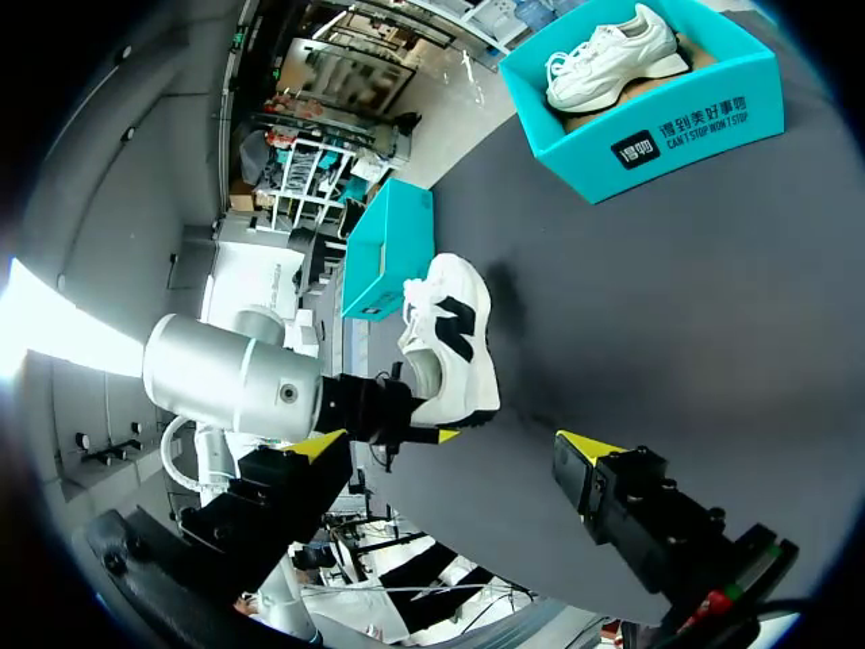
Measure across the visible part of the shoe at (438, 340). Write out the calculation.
Real span ≈ 12.4 cm
Edges: (399, 344), (485, 336)
Span in the image = sqrt((485 - 399)^2 + (344 - 336)^2) = 86 px
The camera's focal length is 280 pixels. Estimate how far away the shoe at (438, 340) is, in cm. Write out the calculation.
Distance = focal length * real span / span in the image = 280 * 12.4 / 86 = 40.4 cm
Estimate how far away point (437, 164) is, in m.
2.323
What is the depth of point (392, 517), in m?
1.782
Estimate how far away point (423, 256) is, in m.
0.681
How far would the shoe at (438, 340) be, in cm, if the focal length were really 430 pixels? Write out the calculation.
Distance = focal length * real span / span in the image = 430 * 12.4 / 86 = 62.0 cm
